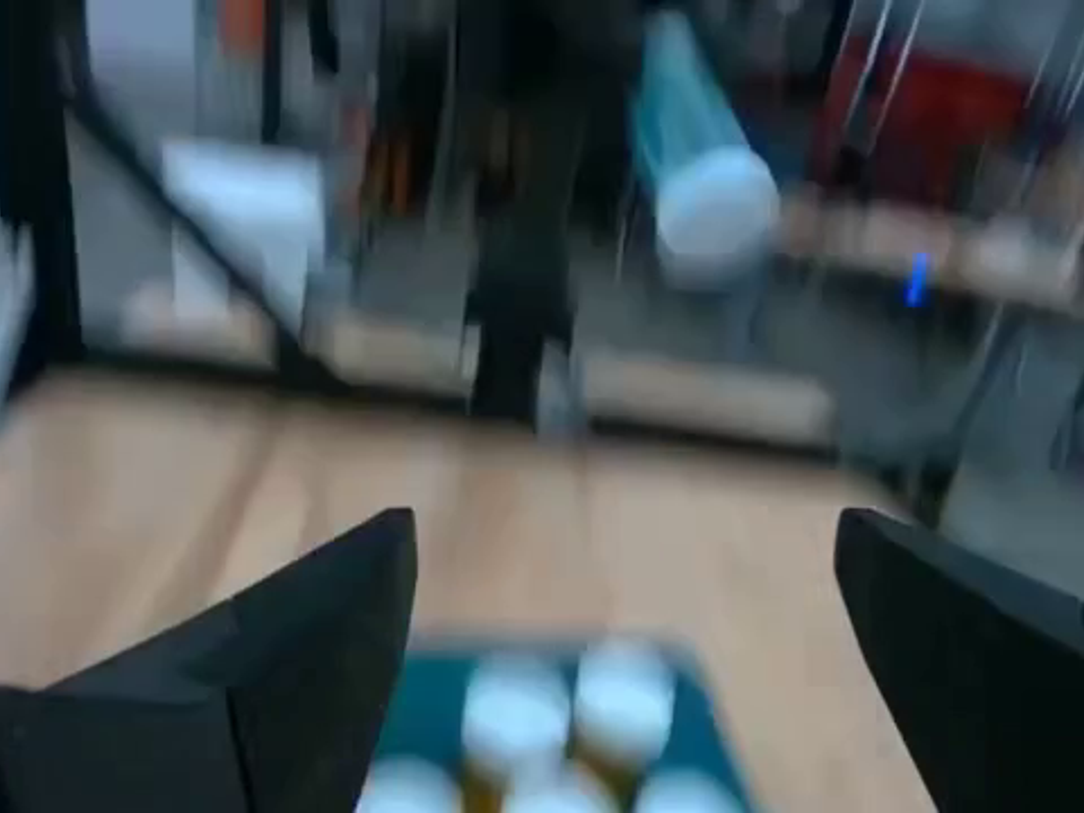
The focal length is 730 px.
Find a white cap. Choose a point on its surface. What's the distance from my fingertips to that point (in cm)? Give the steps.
Where the fingertips would meet: at (625, 533), depth ≈ 10.9 cm
White cap: at (518, 703), depth ≈ 30.8 cm
Ahead = object depth - fingertip depth = 30.8 - 10.9 = 19.9 cm
Right of the fingertips ≈ -2.6 cm
Down from the fingertips ≈ 10.6 cm
Distance = sqrt(ahead^2 + right^2 + down^2) = sqrt(19.9^2 + (-2.6)^2 + 10.6^2) = 22.7 cm
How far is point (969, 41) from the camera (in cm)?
371.9
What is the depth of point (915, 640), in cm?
8.6
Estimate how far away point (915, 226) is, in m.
2.878
